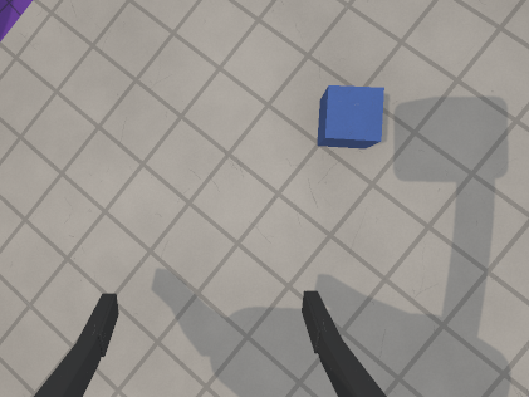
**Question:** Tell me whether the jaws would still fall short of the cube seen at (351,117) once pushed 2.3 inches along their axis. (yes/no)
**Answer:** no

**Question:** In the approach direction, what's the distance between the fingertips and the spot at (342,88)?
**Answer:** 1.4 inches

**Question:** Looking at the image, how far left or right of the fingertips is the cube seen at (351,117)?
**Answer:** 2.4 inches right

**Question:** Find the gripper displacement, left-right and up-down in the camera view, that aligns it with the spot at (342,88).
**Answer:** 2.3 inches right and 3.3 inches up

